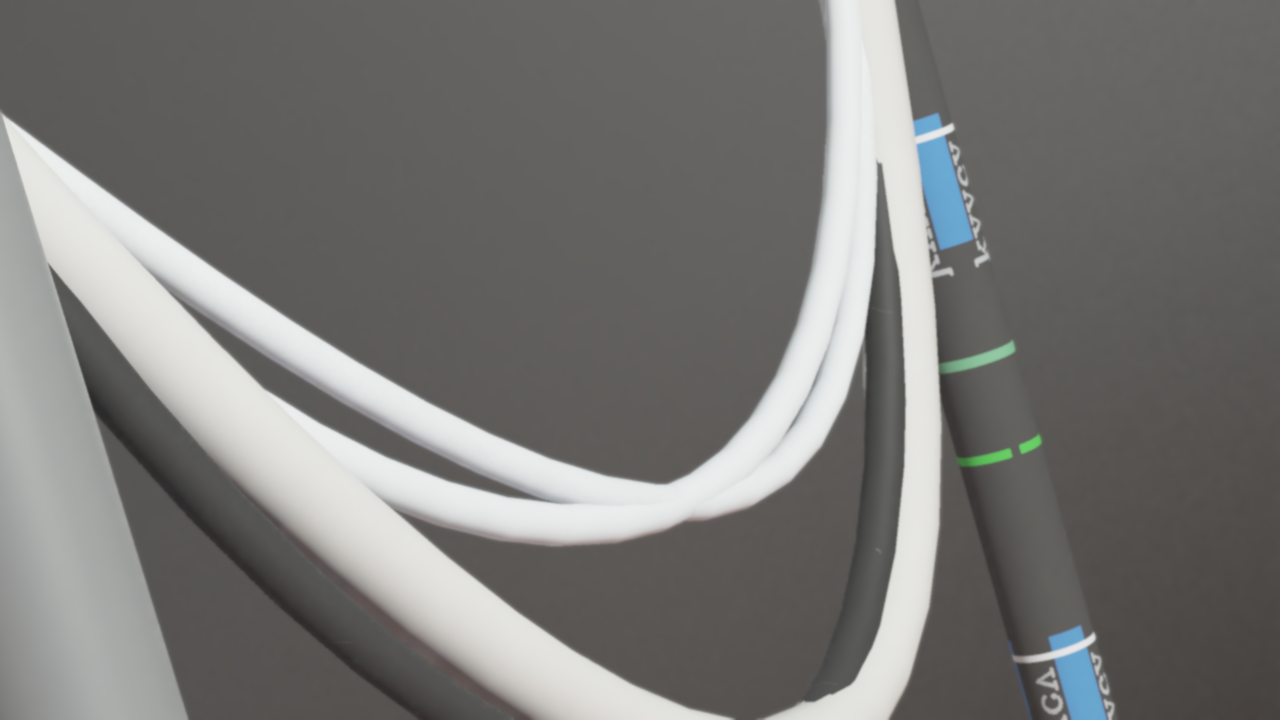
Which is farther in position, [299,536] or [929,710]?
[929,710]

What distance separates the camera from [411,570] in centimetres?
54.2

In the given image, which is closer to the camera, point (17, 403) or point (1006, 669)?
point (17, 403)

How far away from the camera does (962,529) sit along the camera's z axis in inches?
46.53

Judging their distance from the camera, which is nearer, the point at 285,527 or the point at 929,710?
the point at 285,527

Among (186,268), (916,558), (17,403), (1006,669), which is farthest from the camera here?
(1006,669)

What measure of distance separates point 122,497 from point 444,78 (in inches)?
6.09

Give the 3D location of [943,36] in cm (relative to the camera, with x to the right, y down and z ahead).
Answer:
(8.8, -9.4, 116.4)

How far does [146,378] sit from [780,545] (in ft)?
2.257

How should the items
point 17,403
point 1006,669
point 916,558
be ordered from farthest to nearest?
point 1006,669 → point 916,558 → point 17,403

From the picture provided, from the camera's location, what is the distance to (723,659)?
118.5 centimetres

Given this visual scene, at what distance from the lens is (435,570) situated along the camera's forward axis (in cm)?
54.6

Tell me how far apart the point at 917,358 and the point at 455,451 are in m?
0.157

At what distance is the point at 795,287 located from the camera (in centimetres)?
117.2

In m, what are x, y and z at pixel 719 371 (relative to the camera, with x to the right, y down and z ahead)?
(0.023, 0.003, 1.174)

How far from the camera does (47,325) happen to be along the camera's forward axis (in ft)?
1.536

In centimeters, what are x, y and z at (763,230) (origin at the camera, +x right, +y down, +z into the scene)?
(3.6, -3.8, 117.0)

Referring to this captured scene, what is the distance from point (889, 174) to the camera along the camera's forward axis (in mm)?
714

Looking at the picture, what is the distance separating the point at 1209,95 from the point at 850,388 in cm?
13.5

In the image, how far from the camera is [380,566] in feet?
1.764

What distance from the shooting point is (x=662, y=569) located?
1.181m

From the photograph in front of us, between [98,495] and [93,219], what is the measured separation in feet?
0.132

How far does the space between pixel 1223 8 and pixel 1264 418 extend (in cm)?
12.1
